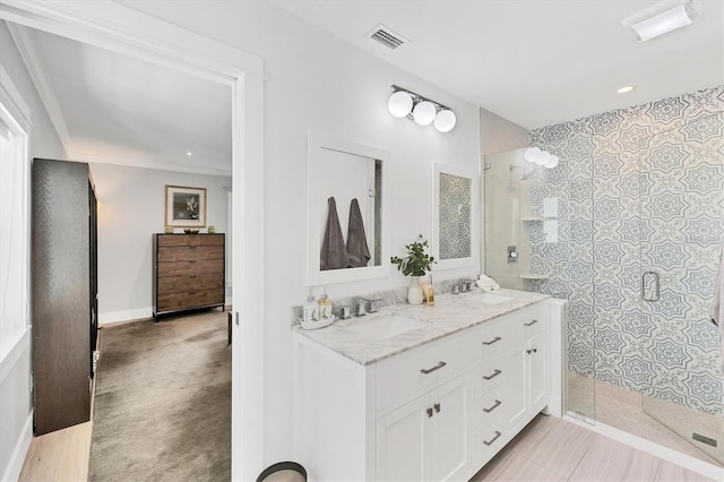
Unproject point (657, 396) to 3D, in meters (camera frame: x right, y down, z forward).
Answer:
(2.35, 1.23, 2.56)

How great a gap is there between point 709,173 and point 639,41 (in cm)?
122

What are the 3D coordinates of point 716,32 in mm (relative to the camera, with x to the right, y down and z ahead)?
(1932, -1137, 1761)

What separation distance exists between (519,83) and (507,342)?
1.84 meters

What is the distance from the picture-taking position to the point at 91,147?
13.8ft

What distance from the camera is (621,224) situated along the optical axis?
2.79 metres

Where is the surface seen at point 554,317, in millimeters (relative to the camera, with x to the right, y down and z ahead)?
(1436, 568, 2406)

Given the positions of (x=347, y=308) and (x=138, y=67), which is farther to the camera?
(x=138, y=67)

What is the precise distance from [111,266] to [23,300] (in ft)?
10.7

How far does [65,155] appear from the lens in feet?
13.3

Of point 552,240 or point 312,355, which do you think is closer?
point 312,355

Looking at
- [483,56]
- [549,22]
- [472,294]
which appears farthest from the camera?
[472,294]

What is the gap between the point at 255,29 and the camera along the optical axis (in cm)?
153

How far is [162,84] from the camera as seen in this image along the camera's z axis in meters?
2.49

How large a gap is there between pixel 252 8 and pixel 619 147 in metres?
3.07

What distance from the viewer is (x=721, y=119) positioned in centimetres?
223

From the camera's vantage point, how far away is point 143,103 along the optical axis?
2.84 meters

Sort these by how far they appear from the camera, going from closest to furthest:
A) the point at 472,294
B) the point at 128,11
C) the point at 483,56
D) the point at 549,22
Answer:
1. the point at 128,11
2. the point at 549,22
3. the point at 483,56
4. the point at 472,294

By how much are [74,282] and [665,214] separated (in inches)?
173

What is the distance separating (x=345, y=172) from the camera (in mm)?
1888

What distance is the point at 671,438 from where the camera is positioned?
2.13 m

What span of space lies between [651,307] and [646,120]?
1541 millimetres

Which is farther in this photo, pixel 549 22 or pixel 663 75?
pixel 663 75
